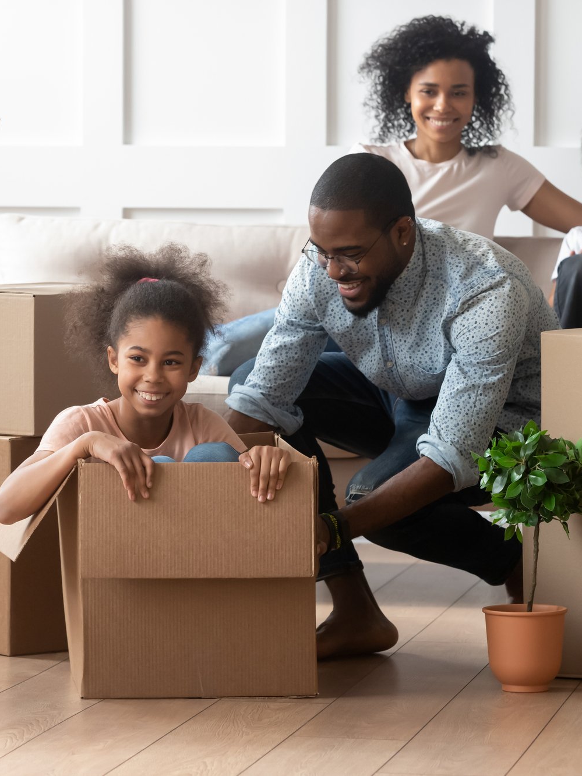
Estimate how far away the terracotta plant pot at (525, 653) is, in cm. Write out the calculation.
Endpoints: (523, 603), (523, 692)
Physical span ~ 13.0 cm
Apparent span = 692 - 603 = 89 px
Focal length ~ 2620 px
Depth = focal length * physical span / apparent span = 2620 * 13.0 / 89 = 382.7 cm
